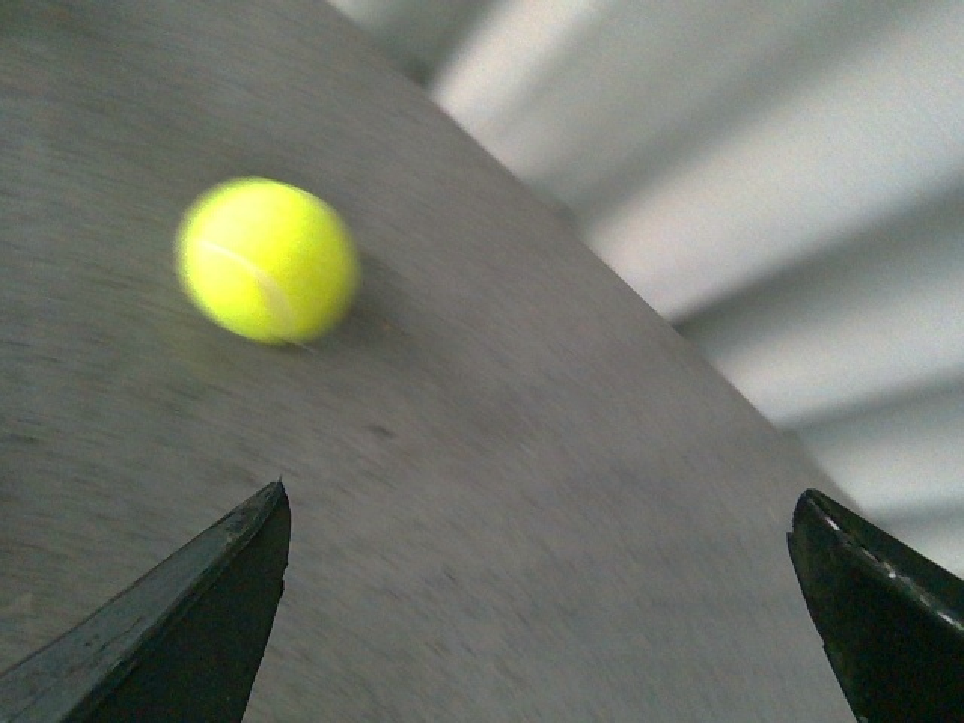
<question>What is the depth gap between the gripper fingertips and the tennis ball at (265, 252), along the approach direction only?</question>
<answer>15.7 cm</answer>
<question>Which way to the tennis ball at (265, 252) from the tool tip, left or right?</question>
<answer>left</answer>
